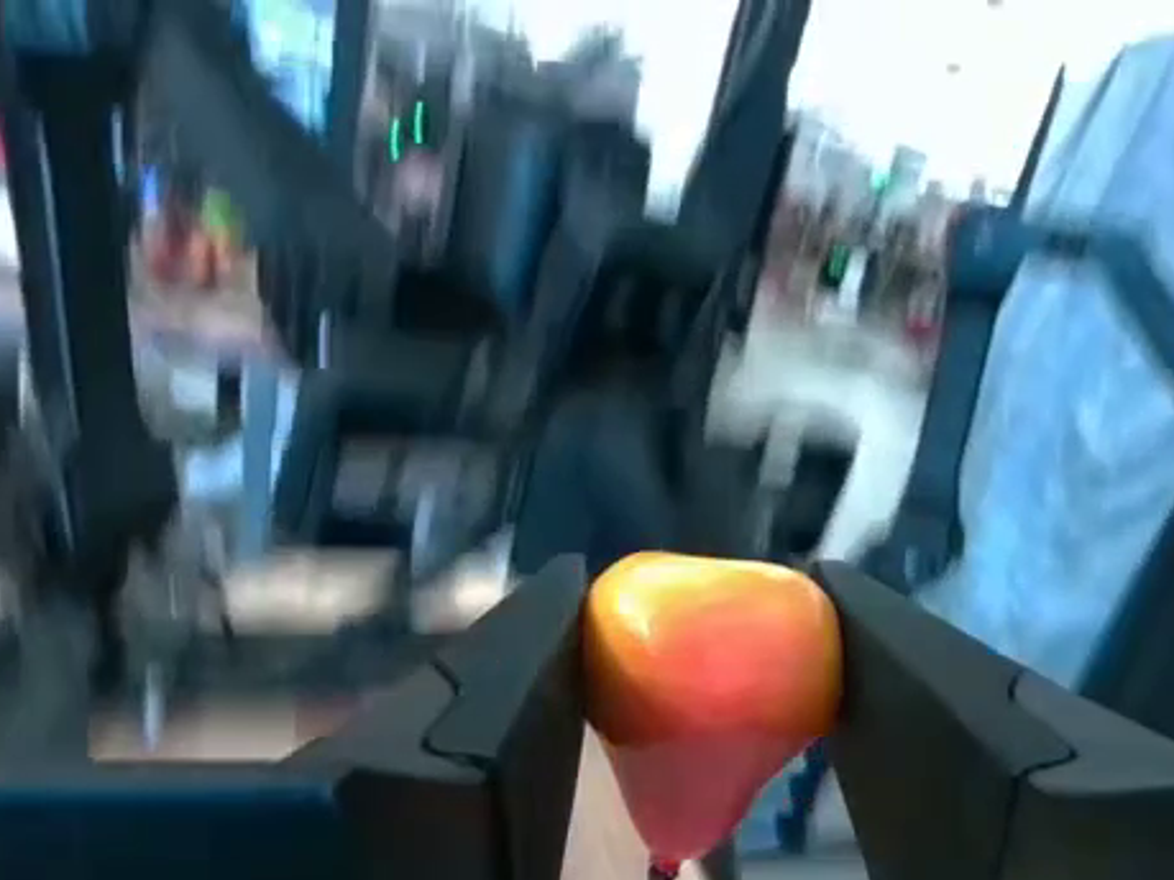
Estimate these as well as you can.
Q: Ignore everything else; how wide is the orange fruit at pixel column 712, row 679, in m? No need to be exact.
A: I'd say 0.03 m.
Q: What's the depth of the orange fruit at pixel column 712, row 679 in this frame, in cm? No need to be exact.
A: It's roughly 8 cm from the lens.
